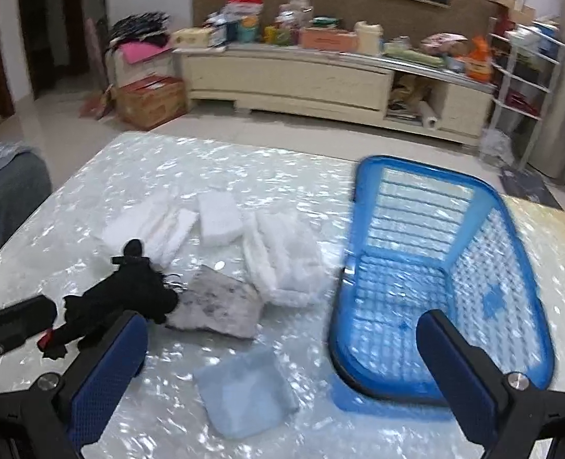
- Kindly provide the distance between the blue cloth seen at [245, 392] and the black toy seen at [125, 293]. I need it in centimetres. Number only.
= 15.6
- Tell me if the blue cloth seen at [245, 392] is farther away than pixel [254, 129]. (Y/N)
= N
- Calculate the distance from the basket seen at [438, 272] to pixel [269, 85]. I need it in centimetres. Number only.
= 147.0
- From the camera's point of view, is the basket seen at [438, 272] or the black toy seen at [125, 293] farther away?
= basket
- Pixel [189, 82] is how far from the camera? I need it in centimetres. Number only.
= 162.6
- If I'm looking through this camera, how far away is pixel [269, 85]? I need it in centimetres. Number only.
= 157.7
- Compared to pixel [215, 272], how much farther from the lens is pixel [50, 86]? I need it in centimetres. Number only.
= 211.1
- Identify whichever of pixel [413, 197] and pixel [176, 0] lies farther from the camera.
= pixel [176, 0]
